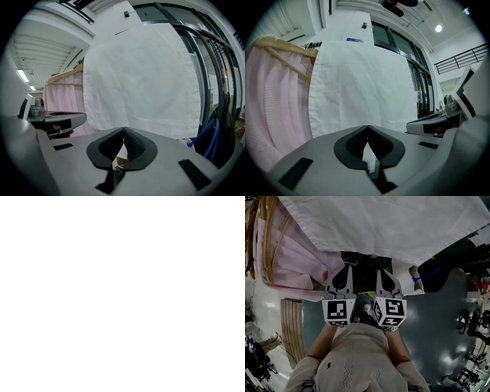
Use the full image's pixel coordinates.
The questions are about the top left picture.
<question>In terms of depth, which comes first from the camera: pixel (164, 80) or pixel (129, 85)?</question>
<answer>pixel (164, 80)</answer>
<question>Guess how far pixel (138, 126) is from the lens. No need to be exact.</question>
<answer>19 centimeters</answer>
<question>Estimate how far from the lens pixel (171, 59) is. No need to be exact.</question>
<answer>13 centimeters</answer>
